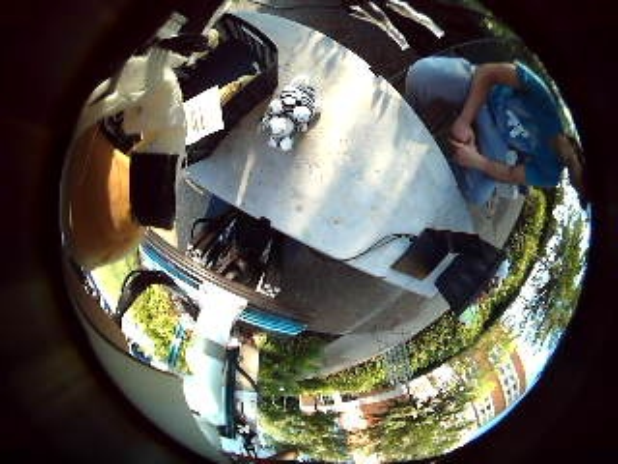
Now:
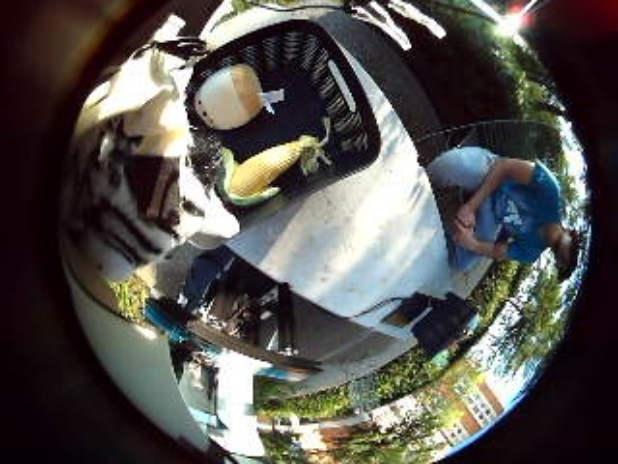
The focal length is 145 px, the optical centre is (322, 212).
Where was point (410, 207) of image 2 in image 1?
[378, 114]
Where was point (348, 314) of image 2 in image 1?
[344, 255]
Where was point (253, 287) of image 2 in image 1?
[252, 242]
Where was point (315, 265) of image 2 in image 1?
[284, 192]
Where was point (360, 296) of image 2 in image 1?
[350, 230]
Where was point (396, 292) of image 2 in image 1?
[397, 226]
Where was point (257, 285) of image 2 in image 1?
[255, 239]
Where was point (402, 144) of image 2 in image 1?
[344, 57]
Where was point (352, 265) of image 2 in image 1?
[326, 188]
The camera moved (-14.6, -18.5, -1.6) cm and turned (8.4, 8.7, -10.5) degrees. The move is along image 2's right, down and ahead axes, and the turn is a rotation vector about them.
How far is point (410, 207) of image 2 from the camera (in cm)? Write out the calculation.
Match in image 1: (378, 114)
Lens distortion: too large to triangulate
Depth ≈ 44.5 cm
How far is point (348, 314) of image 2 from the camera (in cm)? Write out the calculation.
Match in image 1: (344, 255)
Lens distortion: too large to triangulate
Depth ≈ 54.7 cm
